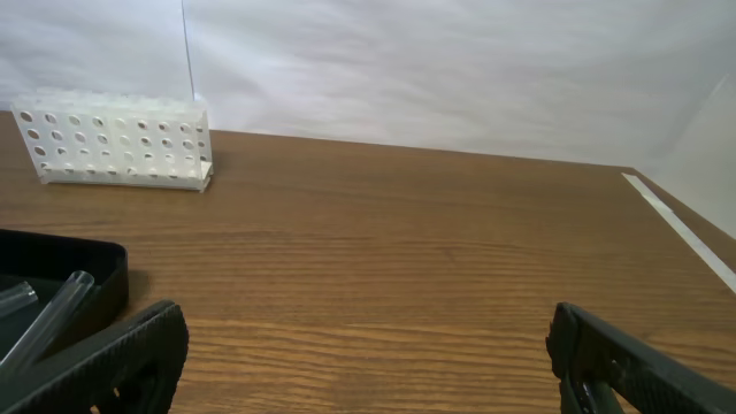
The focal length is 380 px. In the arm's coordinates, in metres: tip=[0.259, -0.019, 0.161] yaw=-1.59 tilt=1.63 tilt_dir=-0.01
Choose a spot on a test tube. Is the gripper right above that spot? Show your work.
Test tube: pixel (29, 349)
Where the gripper would land: below the image
Gap right in the image ≈ -0.216 m
Gap up in the image ≈ 0.082 m
Image right, in the arm's axes = (cos(yaw), sin(yaw)) = (cos(-1.59), sin(-1.59)) = (-0.019, -1.000)
Image up, in the arm's axes = (-sin(yaw), cos(yaw)) = (1.000, -0.019)
Move = gap right * image right + gap up * image up = -0.216 * (-0.019, -1.000) + 0.082 * (1.000, -0.019) = (0.086, 0.214) m
Target = tip + move = (0.259, -0.019) + (0.086, 0.214) = (0.345, 0.195) m
Distance to move = sqrt(0.086^2 + 0.214^2) = 0.231 m
Lined up (within 0.02 m)? 0.231 >= 0.02, so no
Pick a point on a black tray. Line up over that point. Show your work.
Black tray: pixel (41, 258)
Where the gripper would land: below the image
Gap right in the image ≈ -0.267 m
Gap up in the image ≈ 0.159 m
Image right, in the arm's axes = (cos(yaw), sin(yaw)) = (cos(-1.59), sin(-1.59)) = (-0.019, -1.000)
Image up, in the arm's axes = (-sin(yaw), cos(yaw)) = (1.000, -0.019)
Move = gap right * image right + gap up * image up = -0.267 * (-0.019, -1.000) + 0.159 * (1.000, -0.019) = (0.164, 0.264) m
Target = tip + move = (0.259, -0.019) + (0.164, 0.264) = (0.423, 0.245) m
Distance to move = sqrt(0.164^2 + 0.264^2) = 0.311 m
Lined up before moving (within 0.02 m)? 0.311 >= 0.02, so no
